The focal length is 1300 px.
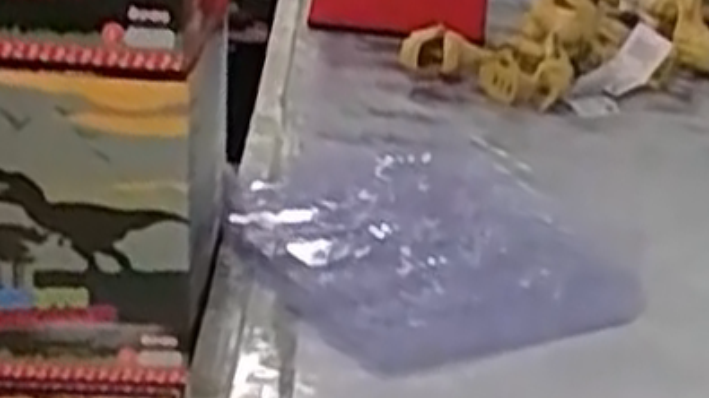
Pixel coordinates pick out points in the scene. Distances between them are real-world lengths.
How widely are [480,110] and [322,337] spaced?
48.1 centimetres

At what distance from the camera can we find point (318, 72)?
139.3 centimetres

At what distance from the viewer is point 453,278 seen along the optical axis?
81.7cm

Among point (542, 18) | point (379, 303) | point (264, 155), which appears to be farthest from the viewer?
point (542, 18)

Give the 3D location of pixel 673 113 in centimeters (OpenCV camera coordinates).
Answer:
(31.8, -8.5, 127.8)

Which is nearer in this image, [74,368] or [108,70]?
[108,70]

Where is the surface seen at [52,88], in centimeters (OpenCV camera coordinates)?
(-16.6, -6.1, 72.9)

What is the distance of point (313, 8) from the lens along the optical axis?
1.51m

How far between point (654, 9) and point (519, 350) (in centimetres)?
74.7

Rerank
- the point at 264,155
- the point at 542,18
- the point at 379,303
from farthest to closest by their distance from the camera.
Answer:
the point at 542,18
the point at 264,155
the point at 379,303

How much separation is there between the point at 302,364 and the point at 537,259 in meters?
0.16

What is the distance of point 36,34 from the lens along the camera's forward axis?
28.31 inches

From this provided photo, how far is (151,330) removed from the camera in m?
0.80

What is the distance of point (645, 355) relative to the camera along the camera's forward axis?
2.692 feet

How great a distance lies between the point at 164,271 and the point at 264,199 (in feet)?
0.52

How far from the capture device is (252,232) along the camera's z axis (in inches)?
35.22

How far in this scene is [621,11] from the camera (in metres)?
1.48

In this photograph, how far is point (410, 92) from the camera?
130.3cm

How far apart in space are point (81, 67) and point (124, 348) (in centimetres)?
18.2

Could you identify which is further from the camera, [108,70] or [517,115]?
[517,115]

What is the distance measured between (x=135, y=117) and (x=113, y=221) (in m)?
0.07

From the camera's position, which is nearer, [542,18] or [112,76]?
[112,76]

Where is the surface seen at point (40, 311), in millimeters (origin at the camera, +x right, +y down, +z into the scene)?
(-188, 68, 787)
